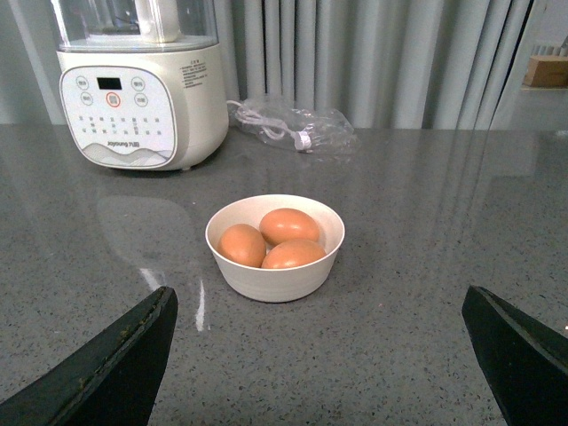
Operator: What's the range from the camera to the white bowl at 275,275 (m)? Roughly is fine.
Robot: 0.26 metres or so.
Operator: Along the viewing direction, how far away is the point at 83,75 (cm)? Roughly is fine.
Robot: The depth is 43 centimetres.
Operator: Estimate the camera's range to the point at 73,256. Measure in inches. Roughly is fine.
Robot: It's roughly 14 inches from the lens.
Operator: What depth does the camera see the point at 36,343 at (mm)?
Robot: The camera is 258 millimetres from the point at 36,343.
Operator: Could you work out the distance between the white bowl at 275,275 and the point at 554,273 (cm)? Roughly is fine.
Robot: I get 26 centimetres.
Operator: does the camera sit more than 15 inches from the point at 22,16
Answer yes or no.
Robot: yes
